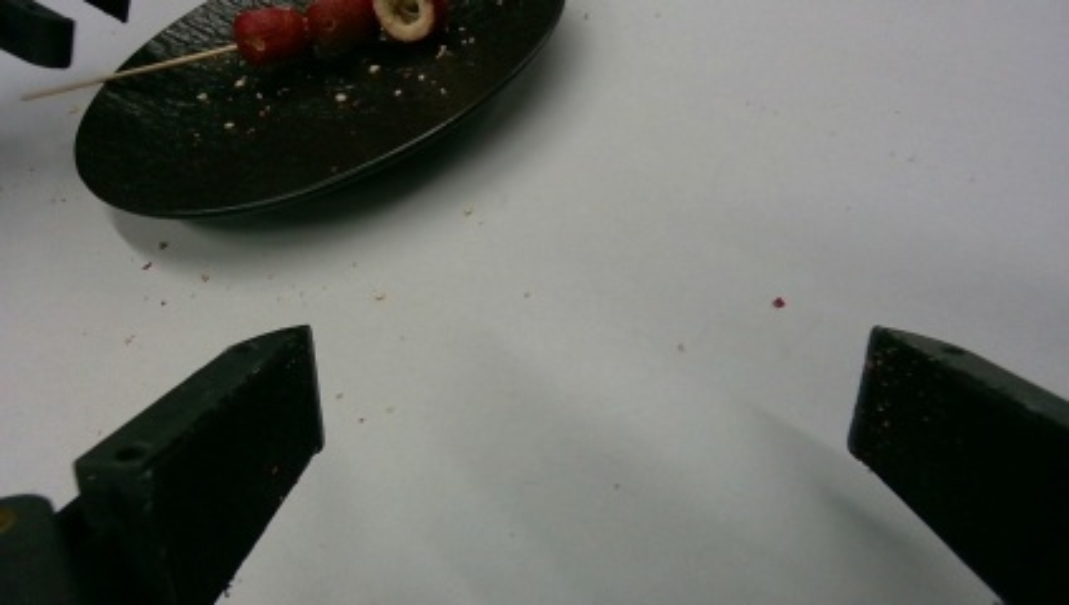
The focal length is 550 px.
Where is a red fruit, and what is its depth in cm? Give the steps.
Position in the image: (273, 39)
Opposite edges: (235, 36), (308, 36)
Apparent span = 308 - 235 = 73 px
Real span: about 2.8 cm
Depth = focal length * real span / apparent span = 550 * 2.8 / 73 = 21.1 cm
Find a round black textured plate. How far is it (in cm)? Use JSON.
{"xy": [218, 134], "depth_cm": 22.0}
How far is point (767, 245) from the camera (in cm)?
14.4
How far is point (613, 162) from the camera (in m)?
0.18
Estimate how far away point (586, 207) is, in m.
0.17
